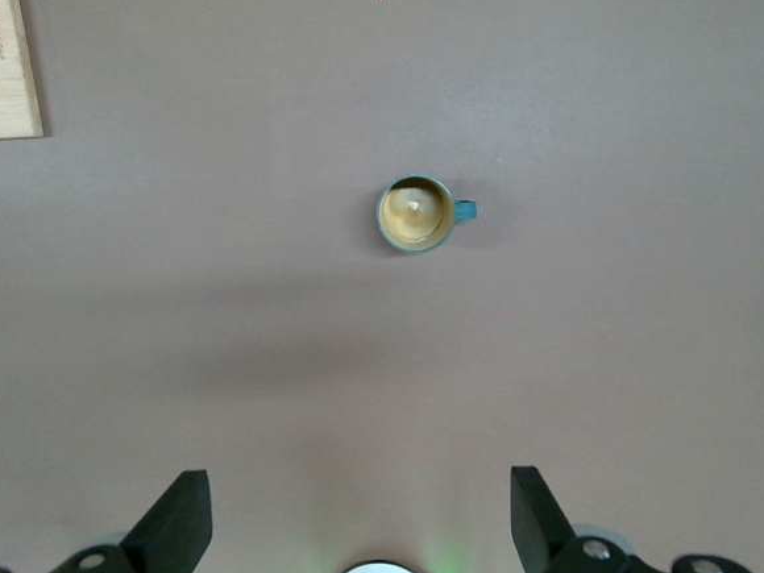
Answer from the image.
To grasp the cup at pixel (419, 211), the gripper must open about 94mm.
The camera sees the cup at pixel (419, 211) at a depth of 622mm.
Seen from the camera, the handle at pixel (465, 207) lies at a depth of 603mm.
